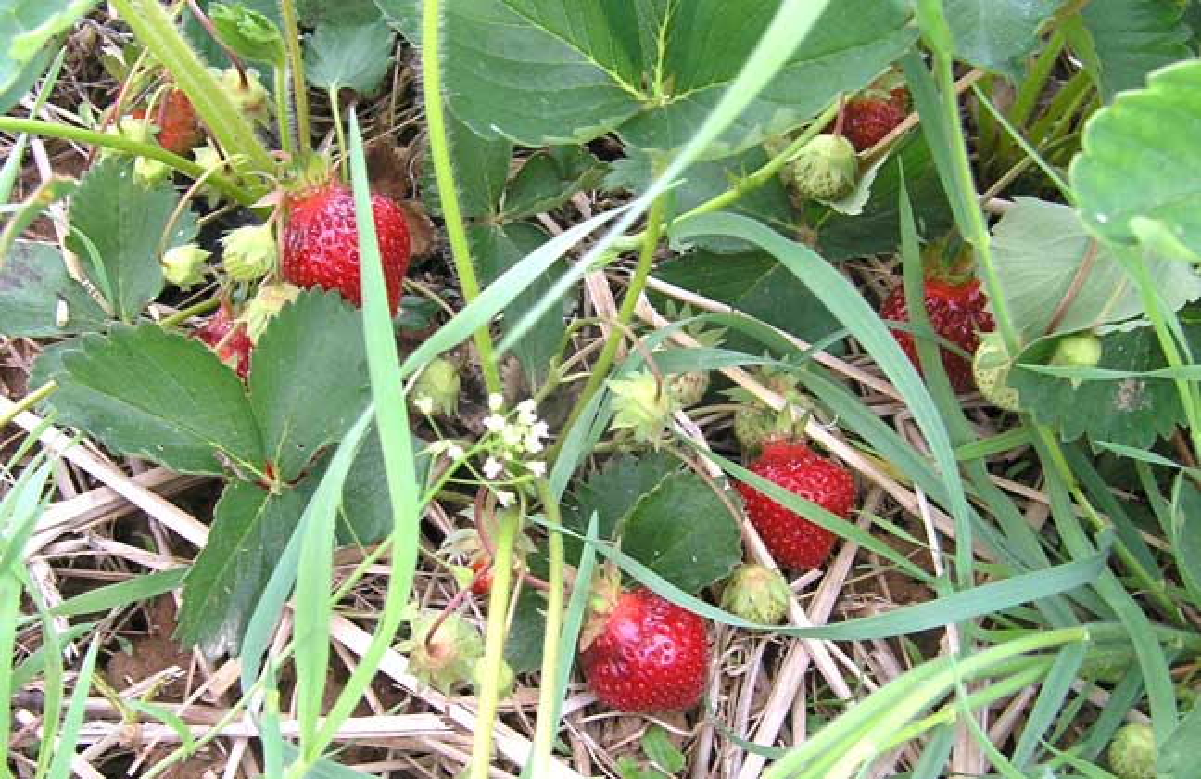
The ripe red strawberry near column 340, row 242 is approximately 3.2 centimeters in width.
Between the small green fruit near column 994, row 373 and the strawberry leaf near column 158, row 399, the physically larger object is the strawberry leaf.
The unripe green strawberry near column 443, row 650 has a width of 1.8 centimeters.
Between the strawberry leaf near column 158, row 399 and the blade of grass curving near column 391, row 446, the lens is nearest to the blade of grass curving.
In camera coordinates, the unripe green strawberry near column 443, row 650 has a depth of 43.9 centimeters.
